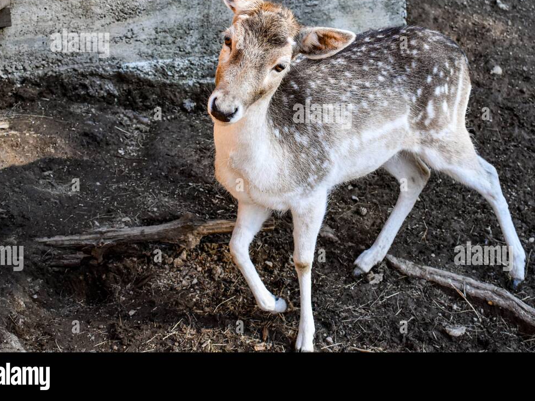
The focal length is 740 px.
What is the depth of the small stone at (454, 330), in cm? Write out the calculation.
Edges: (444, 330), (466, 330)
Physical span ~ 13.4 cm
Span in the image = 466 - 444 = 22 px
Distance = focal length * physical span / span in the image = 740 * 13.4 / 22 = 450.7 cm
